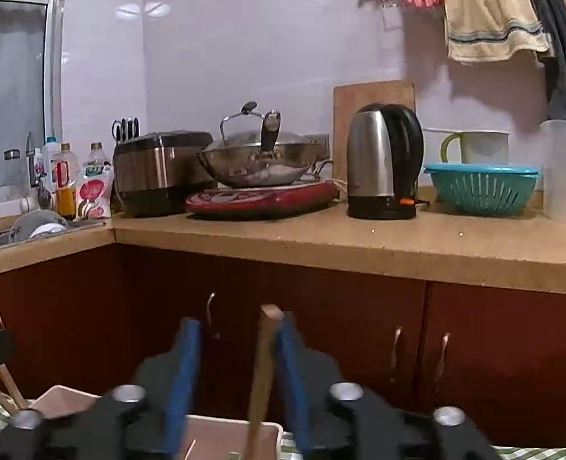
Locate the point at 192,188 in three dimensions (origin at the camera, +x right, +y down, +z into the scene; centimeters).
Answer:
(-25.5, -11.9, 95.3)

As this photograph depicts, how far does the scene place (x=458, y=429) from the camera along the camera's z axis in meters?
0.07

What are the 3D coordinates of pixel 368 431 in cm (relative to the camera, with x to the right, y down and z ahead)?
(2.1, 4.5, 6.8)

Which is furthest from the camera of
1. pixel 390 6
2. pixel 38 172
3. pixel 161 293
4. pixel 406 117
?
pixel 38 172

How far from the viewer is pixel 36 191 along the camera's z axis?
0.97 m

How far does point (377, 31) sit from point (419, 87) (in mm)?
220

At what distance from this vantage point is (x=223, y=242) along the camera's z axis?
1.982 ft

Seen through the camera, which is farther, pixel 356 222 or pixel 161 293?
pixel 161 293

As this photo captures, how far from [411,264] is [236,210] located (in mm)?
405

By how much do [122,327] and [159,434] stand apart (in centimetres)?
87.8

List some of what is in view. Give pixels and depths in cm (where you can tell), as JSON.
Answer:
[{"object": "brown chopstick", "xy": [259, 402]}, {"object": "kitchen counter", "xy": [402, 245], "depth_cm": 46.8}]

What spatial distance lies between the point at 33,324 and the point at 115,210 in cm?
54.6

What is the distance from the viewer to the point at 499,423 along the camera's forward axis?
0.40 metres

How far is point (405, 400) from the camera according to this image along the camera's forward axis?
18.88 inches

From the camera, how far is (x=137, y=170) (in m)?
0.89

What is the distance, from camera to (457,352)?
428 mm

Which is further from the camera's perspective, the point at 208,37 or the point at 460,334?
the point at 208,37

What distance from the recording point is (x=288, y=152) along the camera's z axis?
2.527ft
